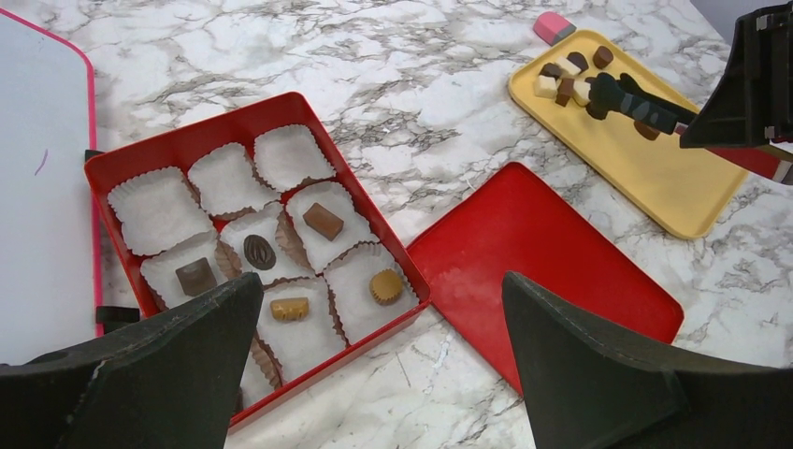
If the gripper swept sideways toward the red lid, which of its sides, left or right, would the gripper reach last, as seen from the camera?
Answer: right
Where should a text box go to avoid covering the red box at (174, 149), right or left?
Answer: right
If the right half of the photo were blacked out, could you still see the part of the red box at (174, 149)?
Answer: yes
From the camera's perspective, should a hand pushing the red lid sideways toward the gripper start on its right or left side?
Answer: right
